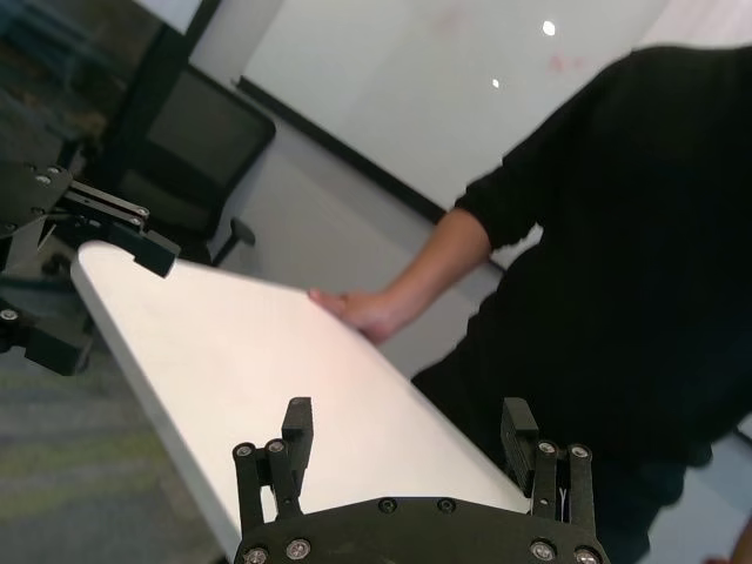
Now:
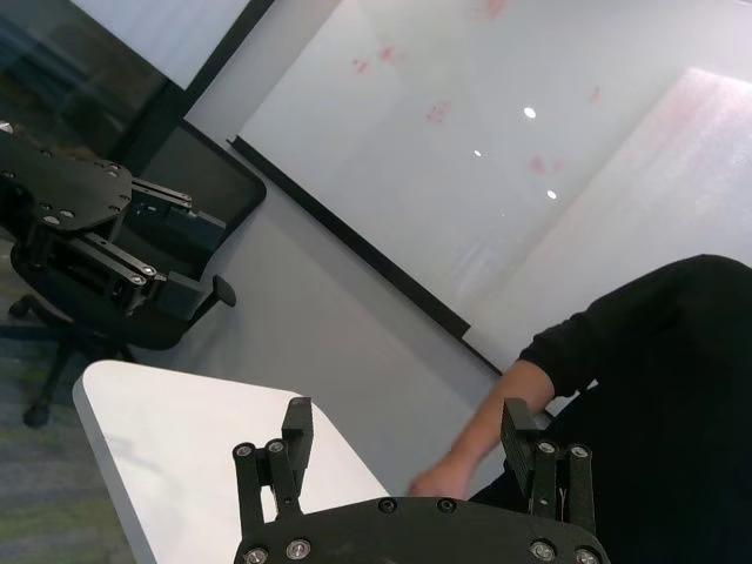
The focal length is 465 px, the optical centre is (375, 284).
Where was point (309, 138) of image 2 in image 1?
[314, 67]
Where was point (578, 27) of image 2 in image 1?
out of view
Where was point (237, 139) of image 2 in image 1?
[242, 80]
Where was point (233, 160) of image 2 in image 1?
[239, 101]
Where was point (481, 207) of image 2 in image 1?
[497, 116]
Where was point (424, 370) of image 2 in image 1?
[448, 291]
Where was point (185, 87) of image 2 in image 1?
[184, 30]
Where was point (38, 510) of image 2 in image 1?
[89, 443]
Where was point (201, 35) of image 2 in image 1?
out of view
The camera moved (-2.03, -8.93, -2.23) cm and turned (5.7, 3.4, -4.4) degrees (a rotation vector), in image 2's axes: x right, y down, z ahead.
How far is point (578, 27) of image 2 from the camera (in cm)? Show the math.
In image 1: out of view, so can't triangulate
Depth by eye ≈ 143.9 cm
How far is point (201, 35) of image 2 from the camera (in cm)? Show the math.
In image 1: out of view, so can't triangulate
Depth by eye ≈ 214.9 cm
